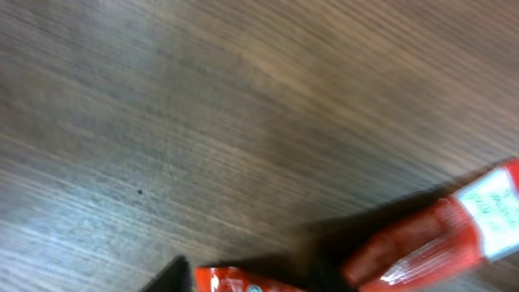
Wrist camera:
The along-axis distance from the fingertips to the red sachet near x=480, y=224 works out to 2.6 centimeters.
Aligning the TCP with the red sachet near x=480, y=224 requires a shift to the right.
